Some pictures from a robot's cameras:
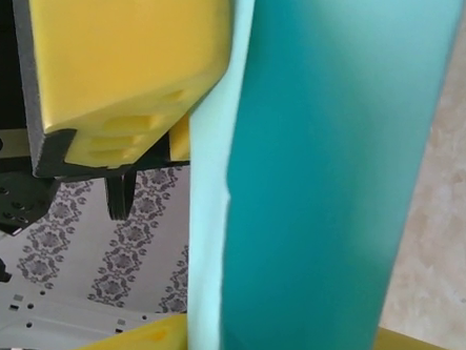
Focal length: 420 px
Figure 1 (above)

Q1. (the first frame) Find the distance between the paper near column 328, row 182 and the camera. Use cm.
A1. It's about 5.1 cm away.

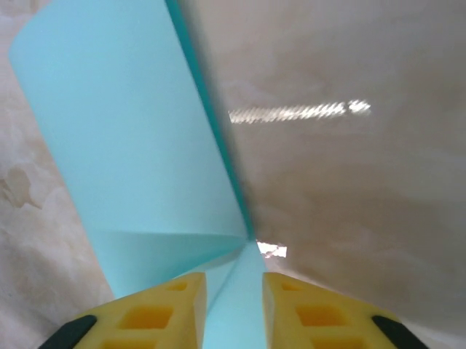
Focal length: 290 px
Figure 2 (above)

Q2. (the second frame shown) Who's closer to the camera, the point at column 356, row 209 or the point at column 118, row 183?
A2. Going with the point at column 356, row 209.

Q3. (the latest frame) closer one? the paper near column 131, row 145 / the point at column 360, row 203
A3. Looks like the point at column 360, row 203.

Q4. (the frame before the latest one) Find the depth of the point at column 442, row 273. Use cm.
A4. The depth is 33.9 cm.

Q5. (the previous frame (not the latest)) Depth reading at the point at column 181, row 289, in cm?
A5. Looks like 80.7 cm.

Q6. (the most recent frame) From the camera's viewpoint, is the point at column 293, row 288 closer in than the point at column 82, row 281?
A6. Yes

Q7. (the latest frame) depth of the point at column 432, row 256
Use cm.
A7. The depth is 7.8 cm.

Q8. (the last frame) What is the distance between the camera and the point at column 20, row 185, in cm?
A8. 17.7 cm, roughly.

